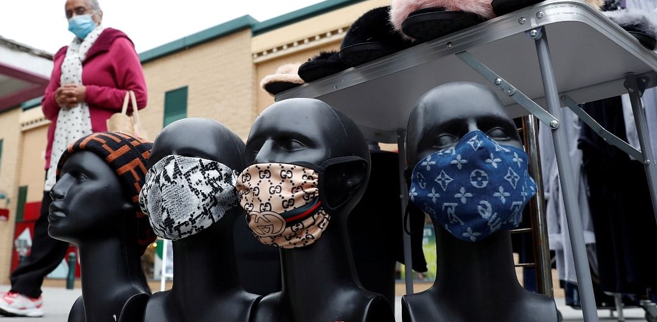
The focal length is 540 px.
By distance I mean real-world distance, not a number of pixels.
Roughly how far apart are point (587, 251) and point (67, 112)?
3.57 metres

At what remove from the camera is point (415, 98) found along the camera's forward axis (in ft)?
7.19

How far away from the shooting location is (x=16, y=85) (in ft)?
27.2

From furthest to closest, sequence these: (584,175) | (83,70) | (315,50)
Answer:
(315,50) → (584,175) → (83,70)

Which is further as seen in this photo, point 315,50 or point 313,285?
point 315,50

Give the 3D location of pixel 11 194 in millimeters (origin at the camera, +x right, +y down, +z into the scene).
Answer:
(-10208, 1099, 17160)

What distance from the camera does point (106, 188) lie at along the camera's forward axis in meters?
1.66

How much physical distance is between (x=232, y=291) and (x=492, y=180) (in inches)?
30.6

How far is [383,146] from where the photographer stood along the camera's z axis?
7.21 meters

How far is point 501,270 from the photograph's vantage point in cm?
126

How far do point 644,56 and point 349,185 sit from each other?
111 cm

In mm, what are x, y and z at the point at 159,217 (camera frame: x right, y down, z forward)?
(-446, 148, 1423)

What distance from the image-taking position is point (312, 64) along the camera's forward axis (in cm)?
205

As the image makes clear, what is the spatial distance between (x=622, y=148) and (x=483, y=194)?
1.12m

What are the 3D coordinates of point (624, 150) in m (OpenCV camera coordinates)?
(1.07, -0.04, 2.01)

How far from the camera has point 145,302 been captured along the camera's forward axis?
1.63 metres

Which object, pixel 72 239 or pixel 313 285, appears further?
pixel 72 239

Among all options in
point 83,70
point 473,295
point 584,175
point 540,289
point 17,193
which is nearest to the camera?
point 473,295

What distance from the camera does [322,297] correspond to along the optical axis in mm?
1325

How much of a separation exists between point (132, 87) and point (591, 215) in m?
3.03

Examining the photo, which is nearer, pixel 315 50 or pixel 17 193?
pixel 315 50

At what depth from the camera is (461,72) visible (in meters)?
1.92

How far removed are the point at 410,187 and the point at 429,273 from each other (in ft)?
15.1
